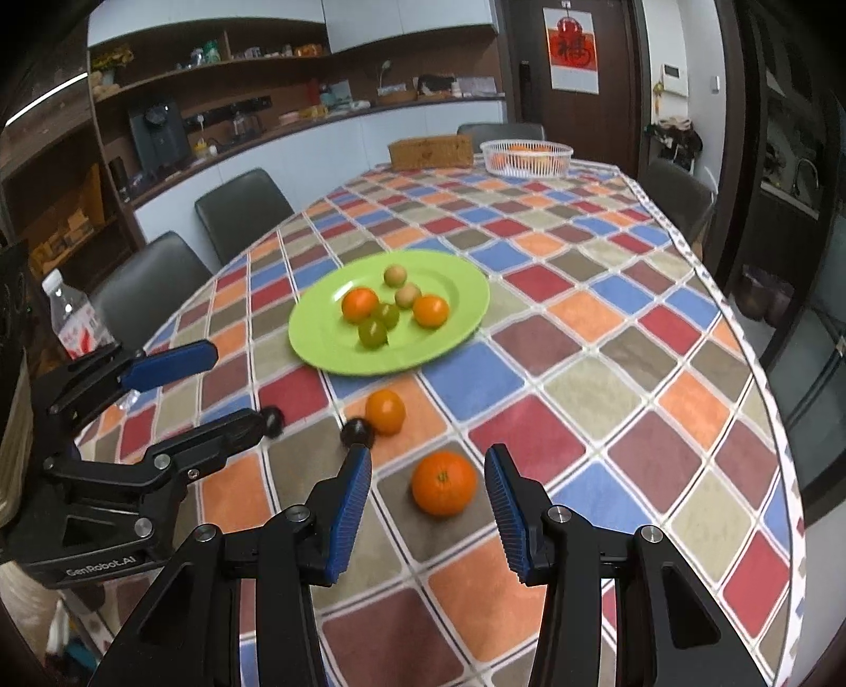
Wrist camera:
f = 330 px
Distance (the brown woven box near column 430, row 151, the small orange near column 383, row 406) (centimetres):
89.8
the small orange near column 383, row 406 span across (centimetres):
3.0
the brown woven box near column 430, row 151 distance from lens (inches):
32.7
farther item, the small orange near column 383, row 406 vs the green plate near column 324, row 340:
green plate
